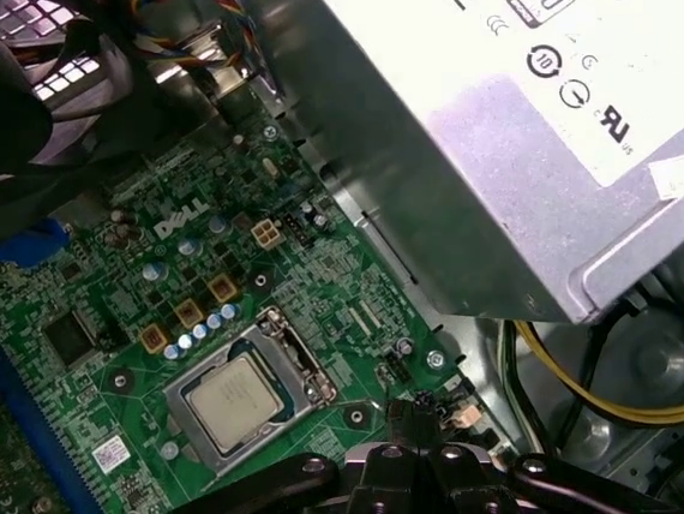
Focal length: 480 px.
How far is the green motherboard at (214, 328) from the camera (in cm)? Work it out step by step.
Actual span ~ 15.9 cm
Endpoints: (53, 428), (361, 239)
Span in the image = sqrt((361 - 53)**2 + (428 - 239)**2) = 361 px
Distance = focal length * actual span / span in the image = 480 * 15.9 / 361 = 21.1 cm
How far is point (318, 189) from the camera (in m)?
0.23
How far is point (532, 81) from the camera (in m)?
0.09
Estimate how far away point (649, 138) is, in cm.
8.7
